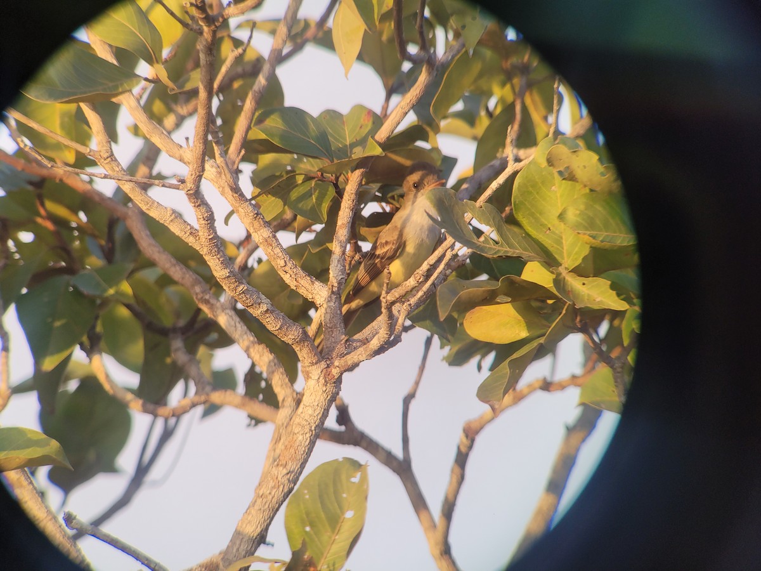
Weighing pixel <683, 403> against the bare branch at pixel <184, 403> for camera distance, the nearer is pixel <683, 403>.
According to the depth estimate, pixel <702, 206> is 38 cm from the camera.
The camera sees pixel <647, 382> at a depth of 44 cm.
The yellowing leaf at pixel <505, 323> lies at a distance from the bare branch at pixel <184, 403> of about 21 cm.
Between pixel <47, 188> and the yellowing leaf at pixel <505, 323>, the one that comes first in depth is the yellowing leaf at pixel <505, 323>.
